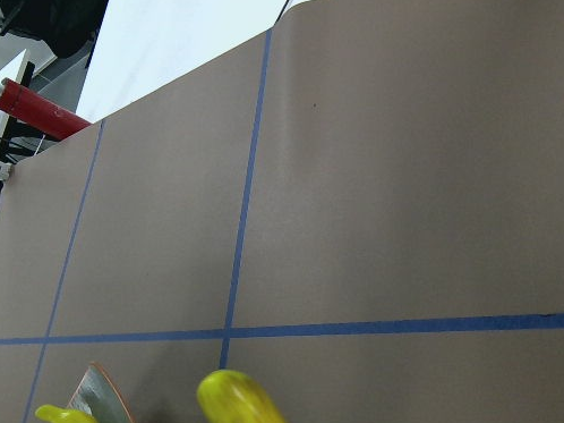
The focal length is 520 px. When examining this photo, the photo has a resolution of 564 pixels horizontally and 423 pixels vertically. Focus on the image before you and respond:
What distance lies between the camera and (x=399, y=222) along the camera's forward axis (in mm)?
453

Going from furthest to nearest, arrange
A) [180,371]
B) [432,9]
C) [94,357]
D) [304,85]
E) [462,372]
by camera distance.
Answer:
[94,357] > [304,85] > [180,371] > [432,9] > [462,372]

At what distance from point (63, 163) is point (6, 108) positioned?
17.3 centimetres

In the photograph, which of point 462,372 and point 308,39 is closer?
point 462,372

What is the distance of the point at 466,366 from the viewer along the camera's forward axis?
372 millimetres

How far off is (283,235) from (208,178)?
0.170 m

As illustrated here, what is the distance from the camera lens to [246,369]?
505 mm

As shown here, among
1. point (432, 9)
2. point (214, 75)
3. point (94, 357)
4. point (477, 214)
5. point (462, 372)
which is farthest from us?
point (214, 75)

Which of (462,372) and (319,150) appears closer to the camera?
(462,372)

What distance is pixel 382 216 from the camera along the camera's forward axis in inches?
18.36

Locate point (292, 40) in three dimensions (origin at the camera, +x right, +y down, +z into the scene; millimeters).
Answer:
(13, -210, 649)

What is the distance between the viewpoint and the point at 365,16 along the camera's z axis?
578mm

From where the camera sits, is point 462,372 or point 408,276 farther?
point 408,276

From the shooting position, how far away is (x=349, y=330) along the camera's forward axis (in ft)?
1.463

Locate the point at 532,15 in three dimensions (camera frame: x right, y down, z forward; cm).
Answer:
(20.7, -16.2, 44.2)

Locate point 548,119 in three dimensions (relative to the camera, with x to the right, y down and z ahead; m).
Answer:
(0.200, -0.069, 0.400)

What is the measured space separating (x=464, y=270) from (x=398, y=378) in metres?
0.097

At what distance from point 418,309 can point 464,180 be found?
11.0 centimetres

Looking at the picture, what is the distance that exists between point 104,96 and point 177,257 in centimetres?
75.4

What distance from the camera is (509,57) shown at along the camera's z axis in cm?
44.2

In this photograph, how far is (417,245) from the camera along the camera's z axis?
43.3 centimetres

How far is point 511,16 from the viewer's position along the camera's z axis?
455mm

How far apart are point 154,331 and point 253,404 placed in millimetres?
512
